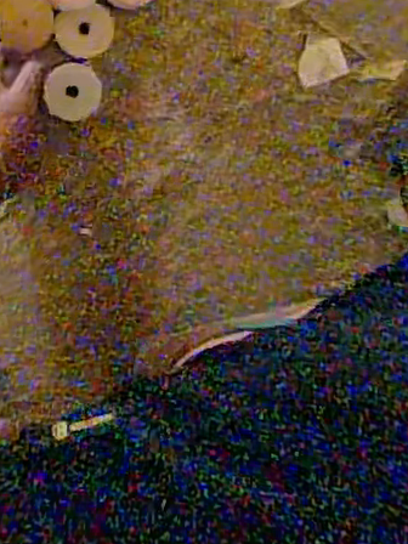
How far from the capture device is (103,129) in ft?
2.09

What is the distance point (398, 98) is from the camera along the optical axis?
672mm

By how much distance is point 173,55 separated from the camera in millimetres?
674

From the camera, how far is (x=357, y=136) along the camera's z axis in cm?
67.4

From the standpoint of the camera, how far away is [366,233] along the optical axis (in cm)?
61.6

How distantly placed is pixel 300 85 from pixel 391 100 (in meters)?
0.08

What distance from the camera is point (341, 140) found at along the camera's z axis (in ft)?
2.22

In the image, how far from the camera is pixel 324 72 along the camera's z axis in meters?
0.68

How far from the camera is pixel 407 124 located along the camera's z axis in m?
0.67

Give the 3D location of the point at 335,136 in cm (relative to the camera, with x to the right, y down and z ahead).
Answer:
(11.7, -12.1, 67.8)

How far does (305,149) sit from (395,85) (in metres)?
0.10

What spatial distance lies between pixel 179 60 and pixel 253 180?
0.13 m

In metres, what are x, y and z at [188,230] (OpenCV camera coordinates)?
(-0.013, -0.035, 0.627)

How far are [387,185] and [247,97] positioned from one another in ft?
0.48

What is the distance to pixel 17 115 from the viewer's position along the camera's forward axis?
0.59 metres

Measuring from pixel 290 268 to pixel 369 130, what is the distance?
0.509 ft

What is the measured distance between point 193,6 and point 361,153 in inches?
7.88

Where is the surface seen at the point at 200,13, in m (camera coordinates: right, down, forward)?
(-0.002, -0.236, 0.675)
